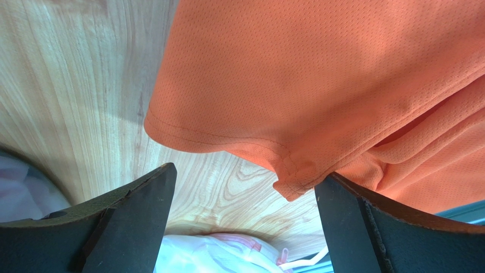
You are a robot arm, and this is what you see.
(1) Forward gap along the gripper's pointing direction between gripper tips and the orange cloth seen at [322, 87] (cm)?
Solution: approx. 1.2 centimeters
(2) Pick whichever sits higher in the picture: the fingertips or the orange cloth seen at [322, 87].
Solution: the orange cloth seen at [322, 87]
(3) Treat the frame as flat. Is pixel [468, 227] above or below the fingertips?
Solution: below
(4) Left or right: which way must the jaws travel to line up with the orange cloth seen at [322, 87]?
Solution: right
